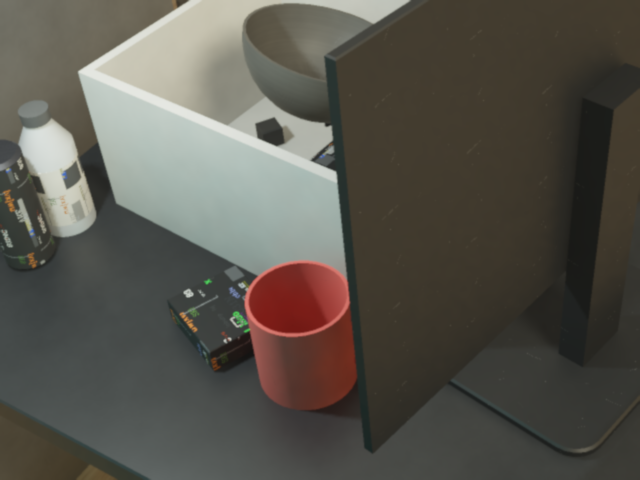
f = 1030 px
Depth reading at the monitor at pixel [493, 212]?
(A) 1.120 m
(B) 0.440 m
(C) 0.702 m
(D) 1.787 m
C
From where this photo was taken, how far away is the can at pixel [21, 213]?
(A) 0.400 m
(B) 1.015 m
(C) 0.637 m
B
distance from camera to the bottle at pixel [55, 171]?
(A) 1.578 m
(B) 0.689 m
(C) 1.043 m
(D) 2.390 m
C
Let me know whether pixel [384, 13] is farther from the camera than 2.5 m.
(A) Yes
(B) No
B
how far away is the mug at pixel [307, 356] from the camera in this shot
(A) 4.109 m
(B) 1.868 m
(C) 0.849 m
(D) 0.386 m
C
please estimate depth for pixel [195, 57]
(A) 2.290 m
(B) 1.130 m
B
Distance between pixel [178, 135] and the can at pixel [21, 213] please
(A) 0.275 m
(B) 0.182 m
B
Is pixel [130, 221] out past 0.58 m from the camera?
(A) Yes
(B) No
A
